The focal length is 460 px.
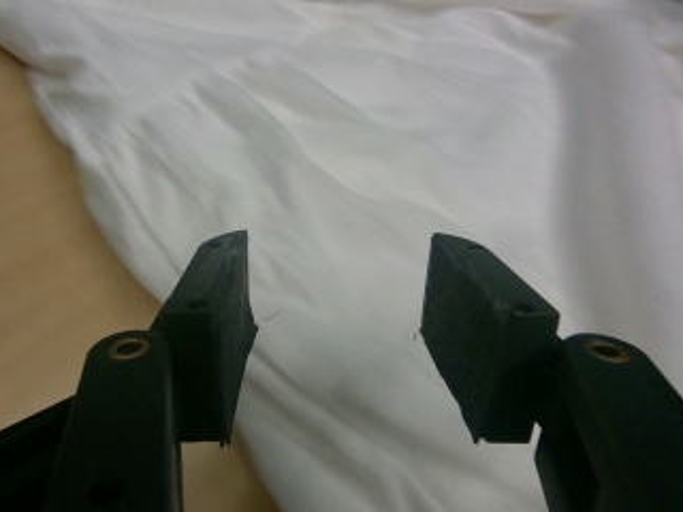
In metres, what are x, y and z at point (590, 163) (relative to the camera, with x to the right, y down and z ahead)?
(0.133, -0.050, 0.262)

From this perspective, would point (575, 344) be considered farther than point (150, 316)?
No

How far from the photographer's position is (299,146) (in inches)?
9.93

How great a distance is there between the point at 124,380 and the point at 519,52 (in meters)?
0.36

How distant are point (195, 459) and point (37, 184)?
0.17 meters

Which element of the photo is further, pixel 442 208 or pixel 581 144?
pixel 581 144

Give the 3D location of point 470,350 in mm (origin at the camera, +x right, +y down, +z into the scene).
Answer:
(23, 17, 87)

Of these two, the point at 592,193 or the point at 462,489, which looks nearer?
the point at 462,489

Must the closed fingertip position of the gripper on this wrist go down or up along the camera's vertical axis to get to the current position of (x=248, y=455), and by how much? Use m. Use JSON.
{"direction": "down", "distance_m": 0.061}

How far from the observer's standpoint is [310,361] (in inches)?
6.99

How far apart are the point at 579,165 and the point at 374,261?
5.25 inches

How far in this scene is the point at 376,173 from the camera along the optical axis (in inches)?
9.69

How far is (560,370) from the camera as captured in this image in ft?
0.24

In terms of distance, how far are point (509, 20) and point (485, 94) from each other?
0.12 m

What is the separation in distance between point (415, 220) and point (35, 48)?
0.28 metres

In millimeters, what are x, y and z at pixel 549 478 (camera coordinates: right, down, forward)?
(31, 34, 74)

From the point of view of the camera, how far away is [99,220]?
0.21 m

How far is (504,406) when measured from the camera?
8.0cm

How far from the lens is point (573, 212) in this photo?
0.775 ft

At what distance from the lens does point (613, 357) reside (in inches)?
2.84

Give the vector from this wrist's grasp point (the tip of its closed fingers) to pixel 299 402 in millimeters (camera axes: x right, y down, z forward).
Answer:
(-14, 46, 54)

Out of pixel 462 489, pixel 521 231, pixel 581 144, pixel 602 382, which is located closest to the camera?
pixel 602 382

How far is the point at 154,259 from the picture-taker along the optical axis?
202 mm

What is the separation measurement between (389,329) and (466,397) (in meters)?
0.10

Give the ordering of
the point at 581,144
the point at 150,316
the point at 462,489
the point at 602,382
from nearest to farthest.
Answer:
the point at 602,382 < the point at 462,489 < the point at 150,316 < the point at 581,144

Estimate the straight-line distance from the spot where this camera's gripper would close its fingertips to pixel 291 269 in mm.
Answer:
89

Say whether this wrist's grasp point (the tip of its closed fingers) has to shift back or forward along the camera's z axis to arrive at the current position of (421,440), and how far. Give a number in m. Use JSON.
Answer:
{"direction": "forward", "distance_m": 0.051}
